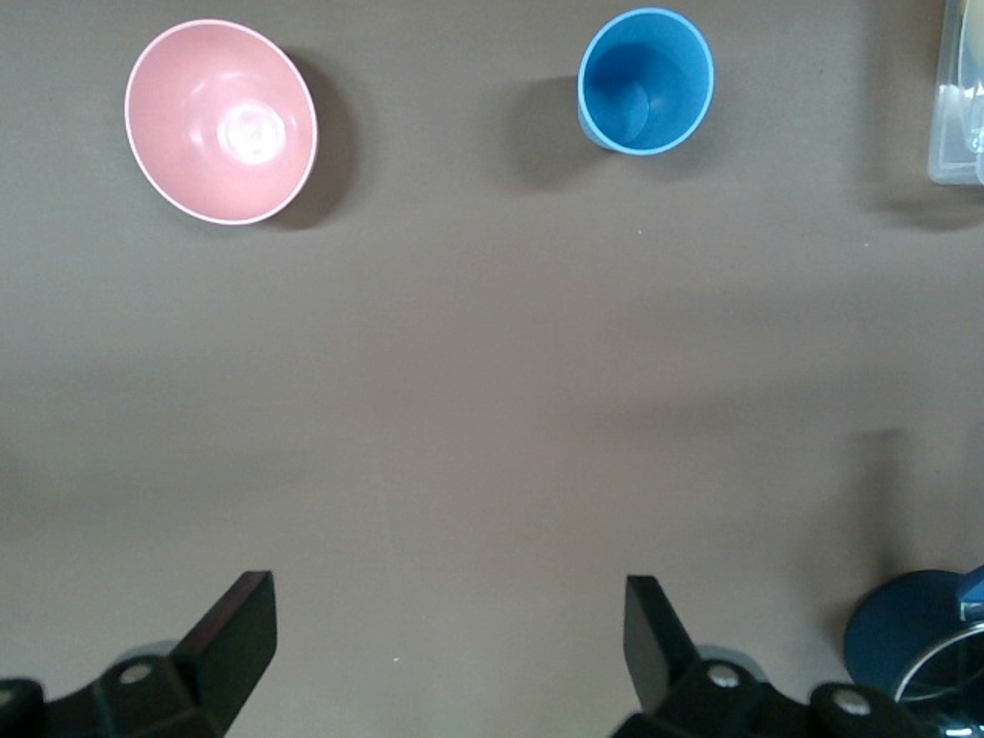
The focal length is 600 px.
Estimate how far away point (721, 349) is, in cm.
51.6
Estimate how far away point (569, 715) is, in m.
0.622
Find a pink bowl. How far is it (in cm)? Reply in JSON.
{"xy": [220, 108], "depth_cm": 45.1}
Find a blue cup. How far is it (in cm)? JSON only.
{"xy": [648, 65], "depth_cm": 42.8}
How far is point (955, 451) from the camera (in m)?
0.541
